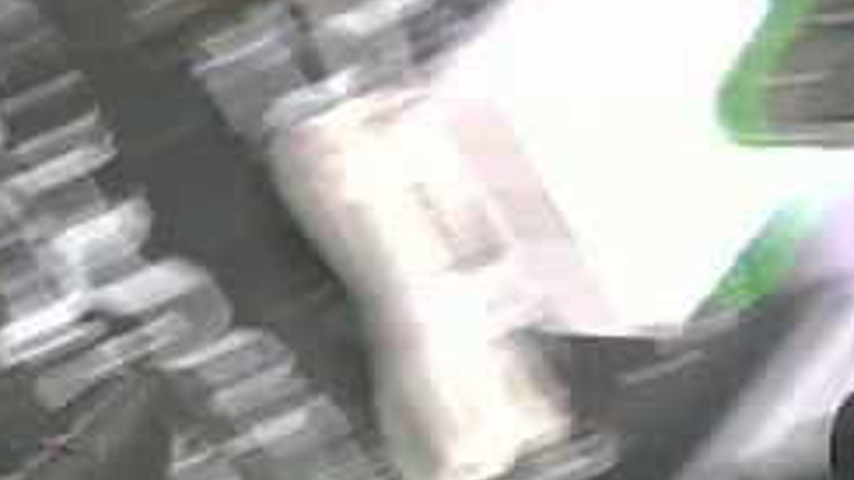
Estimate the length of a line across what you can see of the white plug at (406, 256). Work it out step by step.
True size ≈ 17.7 cm
Opposite edges: (342, 102), (497, 474)
Apparent size = sqrt((497 - 342)^2 + (474 - 102)^2) = 403 px
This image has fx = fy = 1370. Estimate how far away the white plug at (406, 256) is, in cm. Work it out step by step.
Distance from the camera = focal length * true size / apparent size = 1370 * 17.7 / 403 = 60.2 cm
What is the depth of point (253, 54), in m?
0.59
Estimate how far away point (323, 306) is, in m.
0.55
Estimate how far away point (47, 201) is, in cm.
48.9
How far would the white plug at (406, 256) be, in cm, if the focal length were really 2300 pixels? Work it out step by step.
Distance from the camera = focal length * true size / apparent size = 2300 * 17.7 / 403 = 101.0 cm
